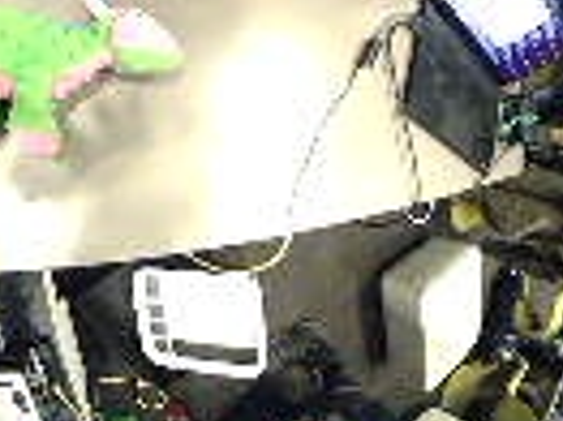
[request] How far back from the lens is the grey table at (247, 131)?
[reply] 14.9 inches
[request] How far away from the viewer does the laptop at (492, 23) sit?
[reply] 20.6 inches
[request] Next: depth of the surface at (363, 259) minus depth of the surface at (225, 337).
[reply] 16.0 inches
[request] Need to know the nearer one: the surface at (504, 92) or the surface at (75, 234).
[reply] the surface at (75, 234)
